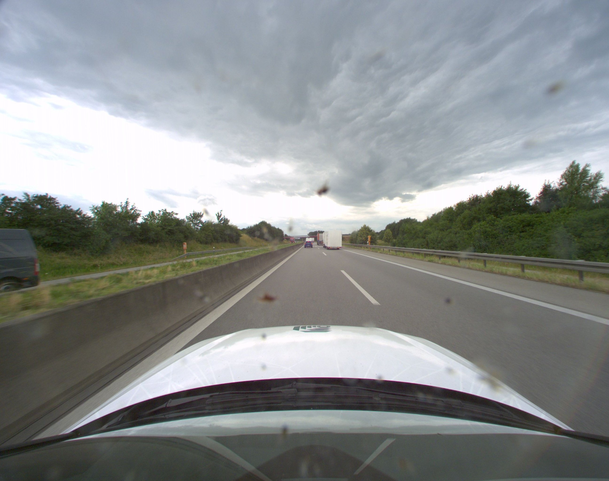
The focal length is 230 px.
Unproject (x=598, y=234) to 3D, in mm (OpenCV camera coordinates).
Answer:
(27655, -472, 21751)

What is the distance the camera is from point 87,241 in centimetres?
1052

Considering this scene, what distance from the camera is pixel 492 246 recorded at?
31.9 metres

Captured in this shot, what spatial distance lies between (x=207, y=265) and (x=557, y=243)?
34256 millimetres

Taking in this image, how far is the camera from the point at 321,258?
63.5 feet

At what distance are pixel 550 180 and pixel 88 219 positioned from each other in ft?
213

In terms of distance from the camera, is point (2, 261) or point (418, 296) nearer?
point (418, 296)

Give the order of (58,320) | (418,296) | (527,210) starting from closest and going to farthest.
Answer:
1. (58,320)
2. (418,296)
3. (527,210)

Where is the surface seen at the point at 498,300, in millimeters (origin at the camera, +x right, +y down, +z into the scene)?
(4564, 1466, 5472)

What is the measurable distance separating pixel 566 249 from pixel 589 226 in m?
5.00

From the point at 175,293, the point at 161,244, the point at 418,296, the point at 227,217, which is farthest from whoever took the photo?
the point at 227,217

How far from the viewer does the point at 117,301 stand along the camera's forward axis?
3.16 meters

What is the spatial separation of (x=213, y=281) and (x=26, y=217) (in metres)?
24.0

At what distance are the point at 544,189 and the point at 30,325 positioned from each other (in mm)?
56443

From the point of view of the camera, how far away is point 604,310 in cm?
465

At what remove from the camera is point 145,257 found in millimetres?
26708

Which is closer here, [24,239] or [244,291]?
[244,291]

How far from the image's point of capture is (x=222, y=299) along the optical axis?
236 inches

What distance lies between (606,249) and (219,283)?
1336 inches

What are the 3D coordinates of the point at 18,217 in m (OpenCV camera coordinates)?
(-23.17, -1.74, 18.21)

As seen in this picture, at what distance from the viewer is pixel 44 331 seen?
229 centimetres

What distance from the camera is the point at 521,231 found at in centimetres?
3137

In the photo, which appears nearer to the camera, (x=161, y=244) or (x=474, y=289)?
(x=474, y=289)
